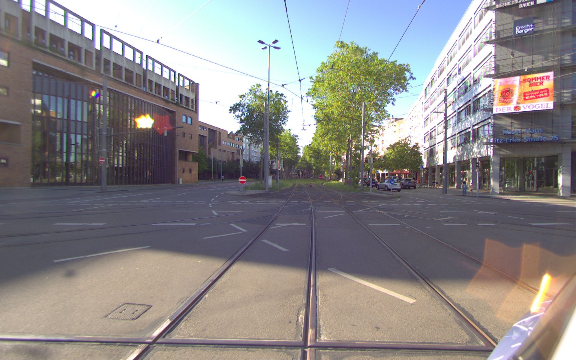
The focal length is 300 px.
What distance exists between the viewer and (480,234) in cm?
790

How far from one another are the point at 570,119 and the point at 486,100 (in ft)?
24.9

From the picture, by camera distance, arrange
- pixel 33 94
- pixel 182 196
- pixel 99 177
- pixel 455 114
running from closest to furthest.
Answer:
pixel 182 196, pixel 33 94, pixel 99 177, pixel 455 114

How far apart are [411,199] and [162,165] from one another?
3919 cm

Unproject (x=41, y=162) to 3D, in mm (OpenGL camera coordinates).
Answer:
(-25924, 1479, -31830)

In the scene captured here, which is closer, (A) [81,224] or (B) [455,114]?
(A) [81,224]

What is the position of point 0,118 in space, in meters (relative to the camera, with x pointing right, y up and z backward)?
(-26.82, 5.28, -28.13)

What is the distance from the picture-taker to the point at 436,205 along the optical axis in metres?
16.1

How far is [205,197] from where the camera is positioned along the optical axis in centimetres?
1946

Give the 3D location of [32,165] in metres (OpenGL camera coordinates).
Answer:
(-26.55, 1.11, -31.41)

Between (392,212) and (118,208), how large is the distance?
38.3 feet

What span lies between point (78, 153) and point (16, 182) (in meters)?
8.51

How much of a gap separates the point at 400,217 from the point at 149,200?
541 inches

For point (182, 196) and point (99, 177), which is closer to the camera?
point (182, 196)

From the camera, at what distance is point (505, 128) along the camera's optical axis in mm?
29286

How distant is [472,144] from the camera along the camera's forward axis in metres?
36.1

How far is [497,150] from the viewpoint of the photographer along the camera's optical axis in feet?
97.2

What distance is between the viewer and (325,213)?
12.0 m

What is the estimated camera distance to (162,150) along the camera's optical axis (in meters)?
47.2

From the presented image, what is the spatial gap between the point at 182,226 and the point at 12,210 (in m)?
8.39

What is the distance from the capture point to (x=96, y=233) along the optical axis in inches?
293

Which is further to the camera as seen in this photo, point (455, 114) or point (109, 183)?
point (455, 114)

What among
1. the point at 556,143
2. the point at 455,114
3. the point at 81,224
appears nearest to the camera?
the point at 81,224
